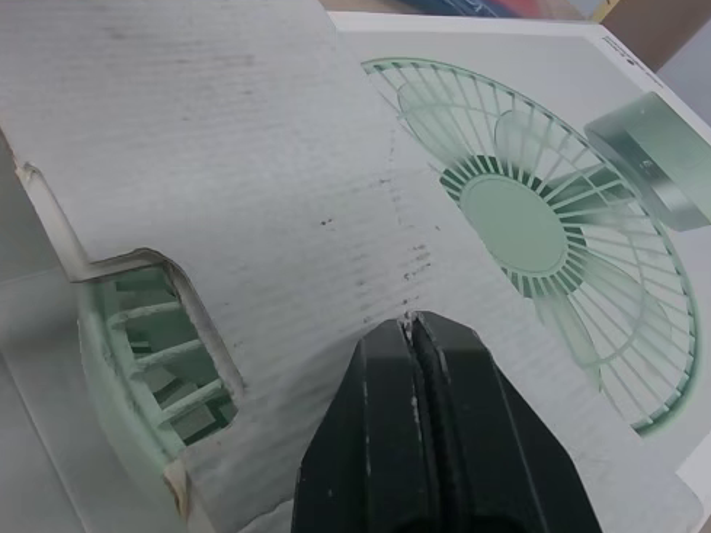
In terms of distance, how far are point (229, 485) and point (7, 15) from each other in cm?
9.7

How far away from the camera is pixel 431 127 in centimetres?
14.8

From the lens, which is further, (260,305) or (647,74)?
(647,74)

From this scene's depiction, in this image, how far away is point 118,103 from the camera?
0.109 m

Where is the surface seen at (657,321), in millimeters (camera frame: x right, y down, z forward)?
(75, 14, 138)

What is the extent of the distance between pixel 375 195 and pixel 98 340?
0.062 metres

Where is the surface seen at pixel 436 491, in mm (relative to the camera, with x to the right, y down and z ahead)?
(9, 25, 62)

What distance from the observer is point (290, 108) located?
0.418 feet

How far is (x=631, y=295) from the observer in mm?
141

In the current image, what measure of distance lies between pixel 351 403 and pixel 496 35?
16.2 centimetres

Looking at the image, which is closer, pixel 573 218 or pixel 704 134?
pixel 573 218

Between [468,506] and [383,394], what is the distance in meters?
0.021

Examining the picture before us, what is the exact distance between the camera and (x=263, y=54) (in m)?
0.132

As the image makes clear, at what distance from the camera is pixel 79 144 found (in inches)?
3.97

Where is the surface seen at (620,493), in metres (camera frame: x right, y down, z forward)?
(0.049, 0.042, 0.102)

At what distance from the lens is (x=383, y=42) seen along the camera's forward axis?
162 mm

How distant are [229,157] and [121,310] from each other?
0.121 feet

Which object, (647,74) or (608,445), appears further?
(647,74)

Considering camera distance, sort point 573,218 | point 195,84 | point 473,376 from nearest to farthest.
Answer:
1. point 473,376
2. point 195,84
3. point 573,218

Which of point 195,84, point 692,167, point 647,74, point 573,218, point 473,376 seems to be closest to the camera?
point 473,376

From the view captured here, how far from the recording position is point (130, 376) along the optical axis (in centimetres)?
9.1

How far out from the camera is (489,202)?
14.1 cm
